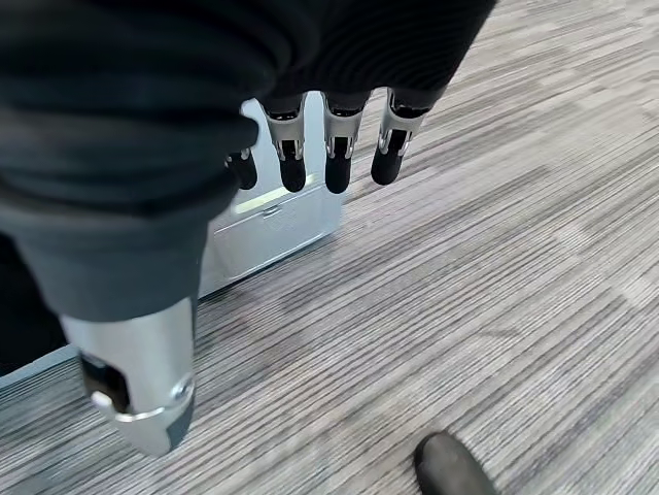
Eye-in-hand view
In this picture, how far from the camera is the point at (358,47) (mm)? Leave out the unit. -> 67
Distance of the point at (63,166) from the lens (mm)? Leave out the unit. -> 64
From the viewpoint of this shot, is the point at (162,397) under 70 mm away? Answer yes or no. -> No
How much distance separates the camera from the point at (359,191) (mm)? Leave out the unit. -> 693
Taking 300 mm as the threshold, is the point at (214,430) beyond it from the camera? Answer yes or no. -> Yes
